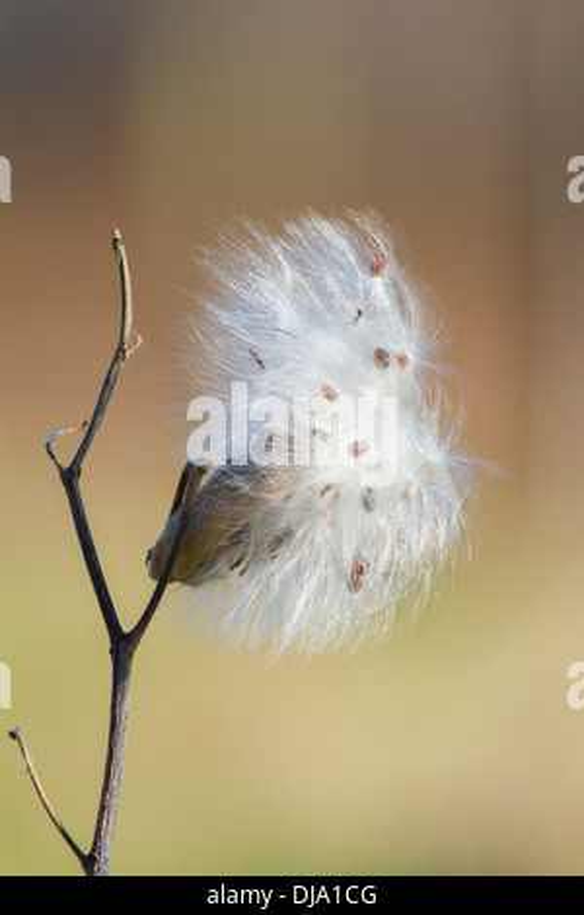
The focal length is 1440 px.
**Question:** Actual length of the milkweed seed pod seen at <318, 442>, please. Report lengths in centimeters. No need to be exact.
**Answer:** 10 cm

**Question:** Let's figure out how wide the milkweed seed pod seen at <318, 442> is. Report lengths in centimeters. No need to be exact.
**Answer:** 6 cm

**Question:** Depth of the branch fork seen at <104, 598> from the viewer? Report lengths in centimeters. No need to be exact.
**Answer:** 27 cm

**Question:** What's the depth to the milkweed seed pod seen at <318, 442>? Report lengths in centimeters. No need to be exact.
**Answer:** 30 cm

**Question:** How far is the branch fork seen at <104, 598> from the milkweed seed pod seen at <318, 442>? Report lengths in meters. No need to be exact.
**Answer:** 0.06 m

